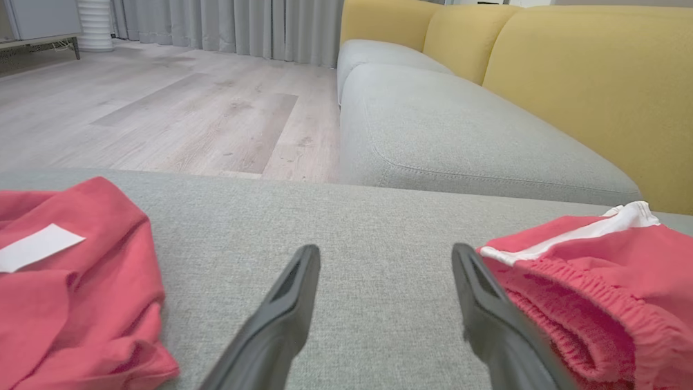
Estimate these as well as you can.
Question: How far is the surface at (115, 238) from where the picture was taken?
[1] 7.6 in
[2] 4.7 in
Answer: [1]

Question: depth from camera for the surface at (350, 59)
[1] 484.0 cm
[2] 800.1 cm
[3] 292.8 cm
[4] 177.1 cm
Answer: [4]

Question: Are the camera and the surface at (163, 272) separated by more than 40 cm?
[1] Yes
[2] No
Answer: [2]

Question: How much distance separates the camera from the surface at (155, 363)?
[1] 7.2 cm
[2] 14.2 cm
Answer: [2]

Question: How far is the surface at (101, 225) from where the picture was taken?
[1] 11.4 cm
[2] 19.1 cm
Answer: [2]

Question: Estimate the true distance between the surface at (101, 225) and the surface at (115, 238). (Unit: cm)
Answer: 1.0 cm.

